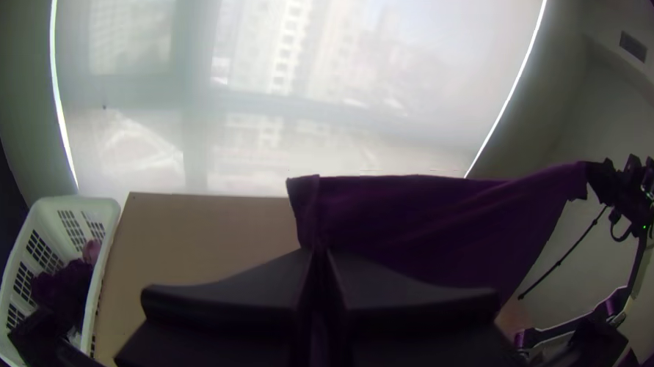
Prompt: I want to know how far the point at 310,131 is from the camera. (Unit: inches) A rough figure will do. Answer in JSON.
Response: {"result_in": 35}

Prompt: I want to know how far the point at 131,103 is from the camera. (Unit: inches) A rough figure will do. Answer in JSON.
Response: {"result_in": 24}

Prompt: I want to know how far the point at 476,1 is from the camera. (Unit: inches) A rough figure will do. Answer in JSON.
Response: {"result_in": 26}

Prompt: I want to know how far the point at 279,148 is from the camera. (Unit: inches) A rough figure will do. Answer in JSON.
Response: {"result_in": 35}

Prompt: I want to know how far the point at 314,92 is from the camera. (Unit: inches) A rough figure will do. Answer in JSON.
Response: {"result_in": 32}

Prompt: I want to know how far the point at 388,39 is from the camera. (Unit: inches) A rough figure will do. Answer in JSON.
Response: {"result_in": 29}

